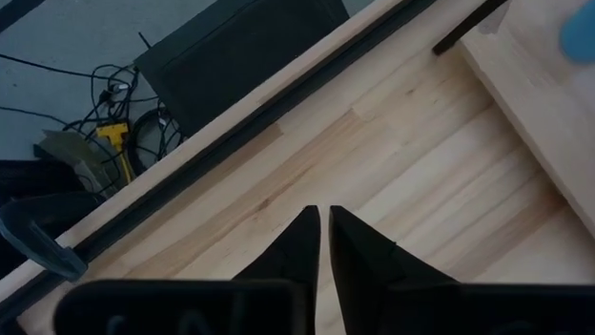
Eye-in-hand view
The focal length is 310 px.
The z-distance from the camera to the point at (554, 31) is 30 cm.
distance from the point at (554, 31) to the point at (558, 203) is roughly 19 cm
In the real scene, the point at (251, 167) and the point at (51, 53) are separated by 123 cm, point to point.
